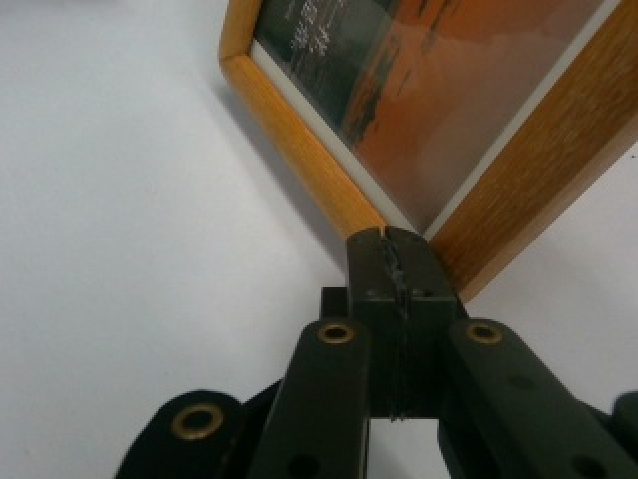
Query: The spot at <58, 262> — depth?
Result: About 13.2 cm
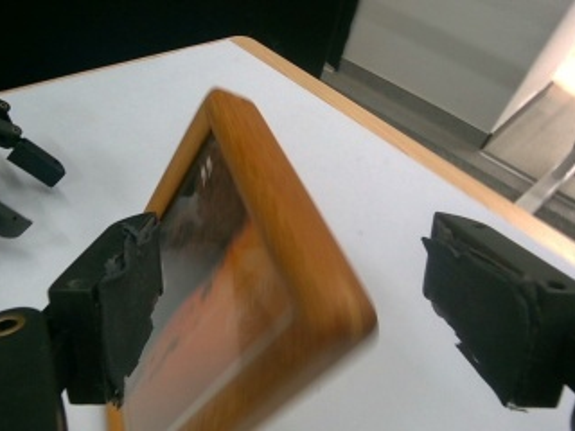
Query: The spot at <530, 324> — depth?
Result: About 7.0 cm
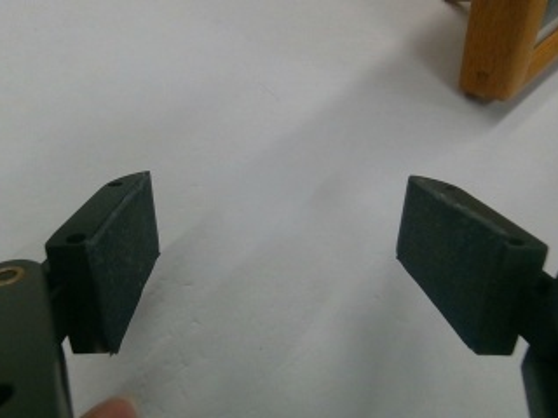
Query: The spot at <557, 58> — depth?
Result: About 19.1 cm
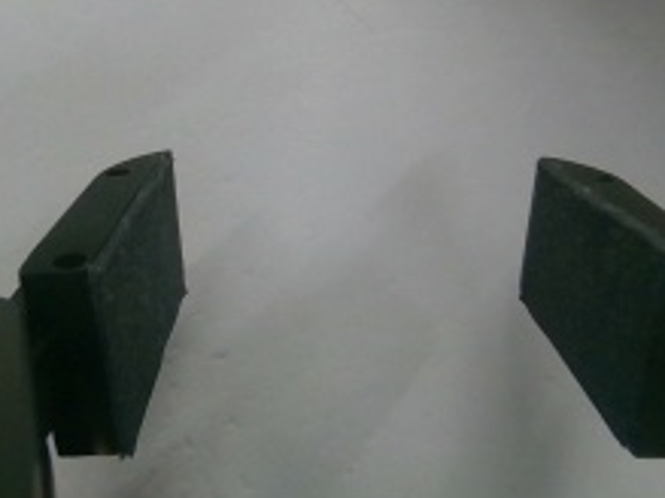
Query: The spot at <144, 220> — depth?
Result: About 8.6 cm
